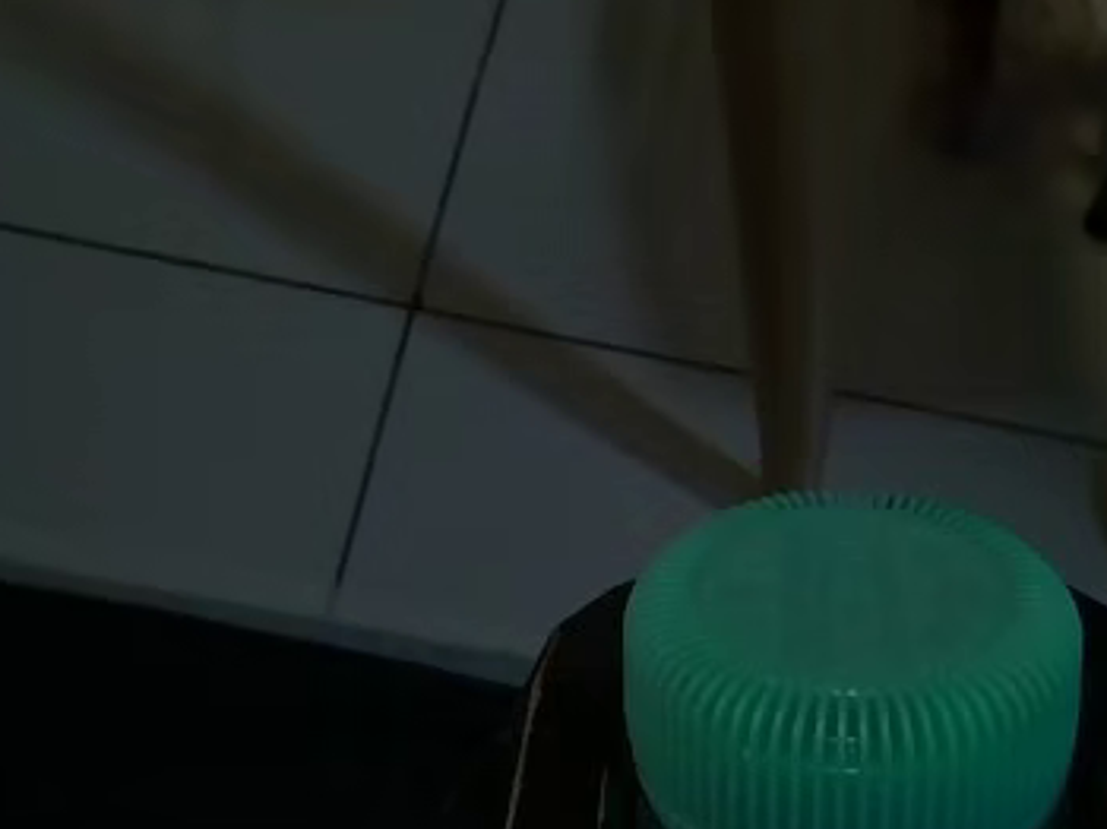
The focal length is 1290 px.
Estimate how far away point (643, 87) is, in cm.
71.4
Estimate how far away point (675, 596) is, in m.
0.07
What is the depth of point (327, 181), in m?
0.67
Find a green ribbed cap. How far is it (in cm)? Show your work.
Pixel: (855, 669)
Edges: (627, 710), (1076, 710)
Size in the image = 1076 − 627 = 449 px
Actual size ≈ 2.5 cm
Depth = focal length × actual size ÷ size in the image = 1290 × 2.5 ÷ 449 = 7.2 cm
